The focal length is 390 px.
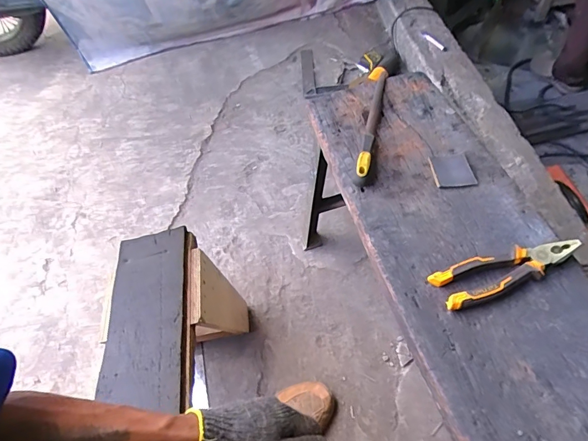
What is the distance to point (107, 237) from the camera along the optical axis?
3.728ft

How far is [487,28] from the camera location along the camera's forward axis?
6.435 ft

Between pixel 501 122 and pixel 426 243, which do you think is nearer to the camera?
pixel 426 243

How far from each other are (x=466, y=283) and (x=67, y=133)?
1.42 m

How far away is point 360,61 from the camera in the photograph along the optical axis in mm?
1434

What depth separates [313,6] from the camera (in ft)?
5.36

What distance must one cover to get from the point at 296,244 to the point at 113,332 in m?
0.51

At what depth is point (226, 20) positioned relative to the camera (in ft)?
5.16

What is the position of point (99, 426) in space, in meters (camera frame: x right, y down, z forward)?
(-0.182, 0.192, 0.370)

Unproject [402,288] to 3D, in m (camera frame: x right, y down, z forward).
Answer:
(0.144, 0.090, 0.521)

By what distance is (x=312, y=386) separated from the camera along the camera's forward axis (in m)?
0.82

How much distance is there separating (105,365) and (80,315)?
451 millimetres

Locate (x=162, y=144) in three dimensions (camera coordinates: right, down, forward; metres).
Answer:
(-0.446, -0.258, 1.325)

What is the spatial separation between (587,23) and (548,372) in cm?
151.5

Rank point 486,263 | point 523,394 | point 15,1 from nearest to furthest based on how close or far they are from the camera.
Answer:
point 523,394
point 486,263
point 15,1

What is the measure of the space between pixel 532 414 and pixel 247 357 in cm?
61.2

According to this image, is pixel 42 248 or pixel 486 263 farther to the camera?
pixel 42 248

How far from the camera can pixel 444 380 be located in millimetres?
456

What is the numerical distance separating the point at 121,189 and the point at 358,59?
973 mm

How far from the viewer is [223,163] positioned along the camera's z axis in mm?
1262

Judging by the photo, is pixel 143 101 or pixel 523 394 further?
pixel 143 101

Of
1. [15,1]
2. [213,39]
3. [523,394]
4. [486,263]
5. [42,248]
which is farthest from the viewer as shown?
[213,39]

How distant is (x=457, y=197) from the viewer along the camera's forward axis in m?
0.59
